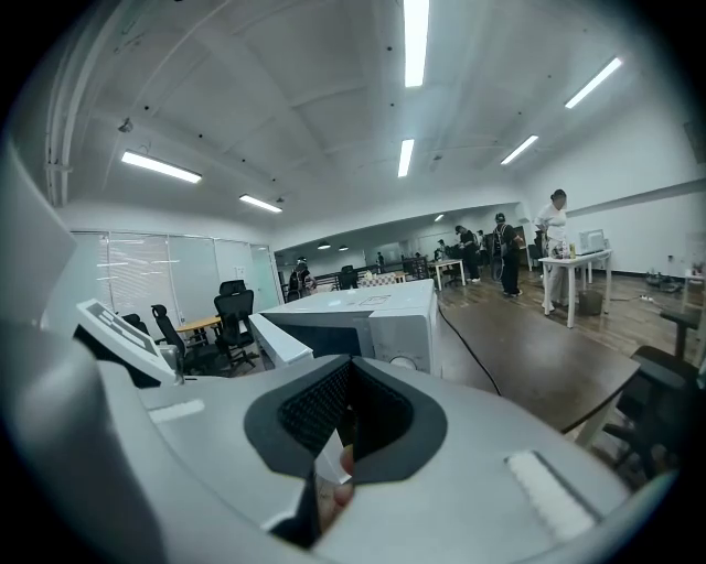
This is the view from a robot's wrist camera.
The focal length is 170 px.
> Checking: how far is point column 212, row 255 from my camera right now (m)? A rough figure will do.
2.95 m
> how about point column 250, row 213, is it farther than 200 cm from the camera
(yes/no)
yes
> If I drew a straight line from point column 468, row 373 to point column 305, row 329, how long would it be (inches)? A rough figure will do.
17 in
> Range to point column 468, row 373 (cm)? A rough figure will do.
36 cm
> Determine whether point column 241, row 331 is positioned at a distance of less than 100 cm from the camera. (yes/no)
no
